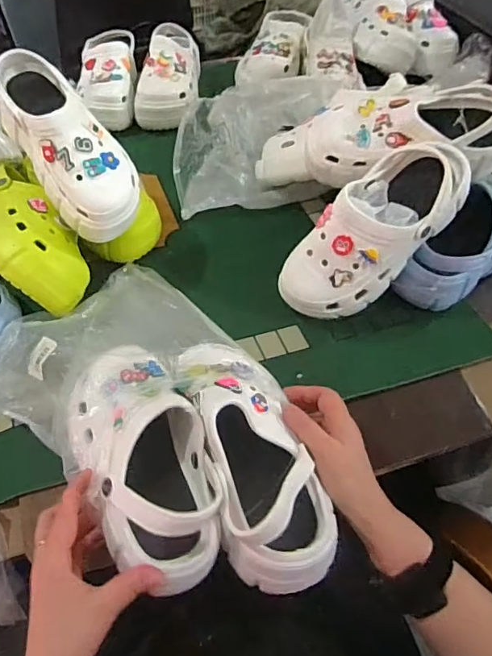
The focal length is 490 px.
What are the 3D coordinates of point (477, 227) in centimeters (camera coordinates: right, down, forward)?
(30.3, -13.3, 68.1)

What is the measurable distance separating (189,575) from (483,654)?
23.5cm

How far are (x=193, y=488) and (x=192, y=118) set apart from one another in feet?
2.166

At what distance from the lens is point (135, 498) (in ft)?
1.249

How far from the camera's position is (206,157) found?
810 millimetres

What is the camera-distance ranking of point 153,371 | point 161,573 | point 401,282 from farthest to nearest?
point 401,282 > point 153,371 > point 161,573

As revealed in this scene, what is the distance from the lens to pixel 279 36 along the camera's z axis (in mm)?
1051

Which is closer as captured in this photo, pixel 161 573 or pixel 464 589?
pixel 161 573

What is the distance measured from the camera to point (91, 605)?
0.357m

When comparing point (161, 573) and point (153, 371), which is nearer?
point (161, 573)

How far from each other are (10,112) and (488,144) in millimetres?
607

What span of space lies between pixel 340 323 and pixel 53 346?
373 millimetres

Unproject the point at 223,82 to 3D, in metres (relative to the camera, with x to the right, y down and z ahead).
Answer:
(-0.054, -0.541, 1.083)

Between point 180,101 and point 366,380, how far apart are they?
644 mm

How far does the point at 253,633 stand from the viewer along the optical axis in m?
0.489

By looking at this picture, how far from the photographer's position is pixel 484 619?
1.329ft

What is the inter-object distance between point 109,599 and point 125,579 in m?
0.018

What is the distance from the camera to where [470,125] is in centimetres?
64.3

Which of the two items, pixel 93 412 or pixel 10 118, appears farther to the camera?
pixel 10 118

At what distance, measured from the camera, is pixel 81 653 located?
13.85 inches

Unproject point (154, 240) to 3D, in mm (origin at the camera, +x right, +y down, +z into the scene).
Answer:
(-138, -131, 720)

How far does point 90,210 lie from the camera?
1.925 ft

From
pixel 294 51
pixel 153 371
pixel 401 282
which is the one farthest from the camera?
pixel 294 51
